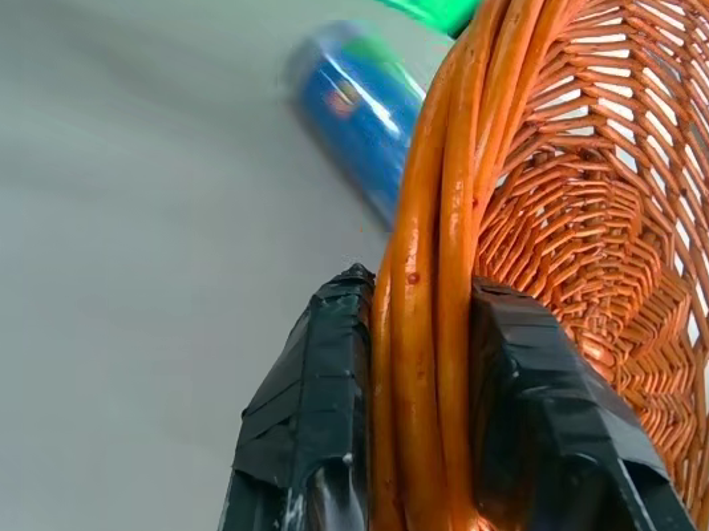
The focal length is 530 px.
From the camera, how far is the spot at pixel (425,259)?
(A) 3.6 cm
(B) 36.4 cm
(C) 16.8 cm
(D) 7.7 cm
D
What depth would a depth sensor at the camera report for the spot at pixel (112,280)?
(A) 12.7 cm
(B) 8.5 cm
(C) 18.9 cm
C
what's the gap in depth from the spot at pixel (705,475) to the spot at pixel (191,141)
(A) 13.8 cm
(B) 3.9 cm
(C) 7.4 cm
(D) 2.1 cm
B
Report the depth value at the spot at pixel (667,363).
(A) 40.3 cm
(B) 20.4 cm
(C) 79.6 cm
B
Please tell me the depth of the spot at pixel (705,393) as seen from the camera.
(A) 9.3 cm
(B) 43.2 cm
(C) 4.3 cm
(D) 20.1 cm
D
